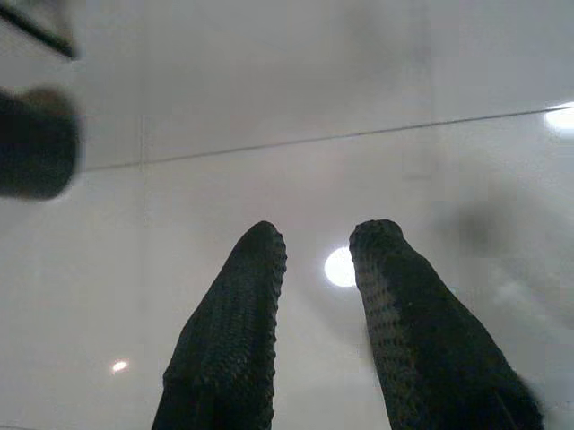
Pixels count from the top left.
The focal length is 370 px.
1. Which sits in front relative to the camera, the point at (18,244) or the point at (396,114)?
The point at (396,114)
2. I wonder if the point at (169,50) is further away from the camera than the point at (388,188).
Yes
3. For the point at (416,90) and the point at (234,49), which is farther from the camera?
The point at (234,49)
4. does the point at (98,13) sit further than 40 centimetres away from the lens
Yes
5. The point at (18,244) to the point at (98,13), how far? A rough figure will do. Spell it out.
Fifty-six centimetres
